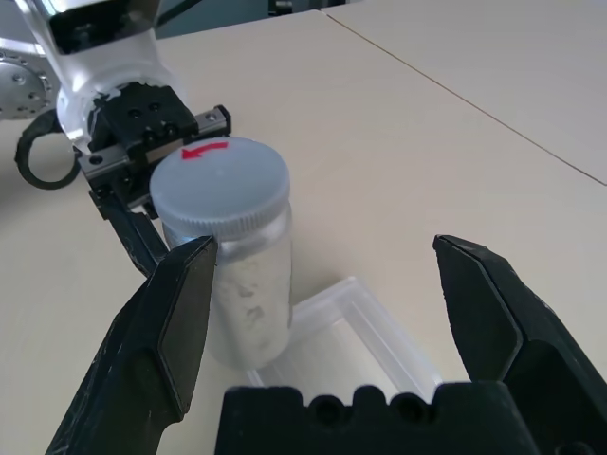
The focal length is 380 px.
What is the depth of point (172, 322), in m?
0.09
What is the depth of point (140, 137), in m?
0.16
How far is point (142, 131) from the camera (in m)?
0.16
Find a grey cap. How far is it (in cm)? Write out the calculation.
Location: (222, 187)
Opposite edges: (150, 188), (288, 188)
Span in pixels = 288 - 150 = 138 px
Physical span: about 5.4 cm
Depth = focal length * physical span / span in pixels = 380 * 5.4 / 138 = 14.9 cm
